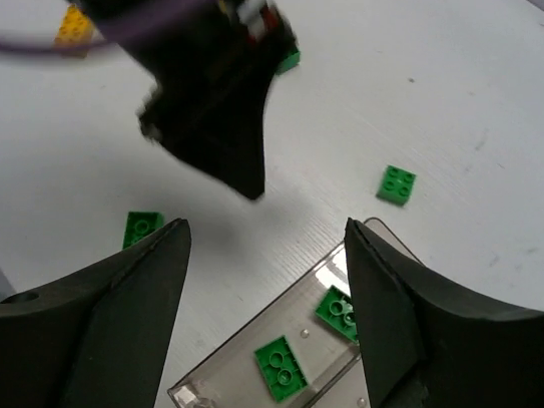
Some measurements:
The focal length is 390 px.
Input: Were the photo printed and hung upside down on a wall, which of the green lego at [278, 364] or the yellow brick at [77, 28] would be seen nearer the ceiling?
Output: the green lego
Input: Which way should I push the yellow brick at [77, 28] to get it farther from the green lego at [278, 364]: left or right, from the camera's view?
Output: left
Input: After a horizontal mirror of the image, is the yellow brick at [77, 28] found to the right or left of the green lego at [278, 364]?
Output: right
